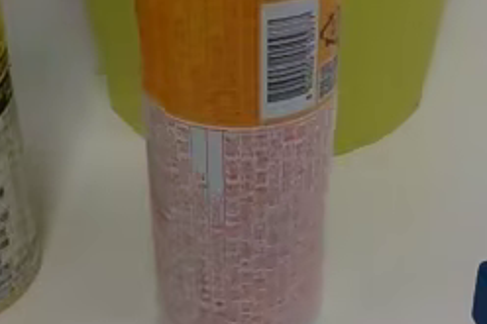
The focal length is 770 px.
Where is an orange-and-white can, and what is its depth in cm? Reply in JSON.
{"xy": [236, 116], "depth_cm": 18.4}
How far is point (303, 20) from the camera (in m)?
0.175
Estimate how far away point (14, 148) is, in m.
0.240
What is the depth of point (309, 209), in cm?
20.6
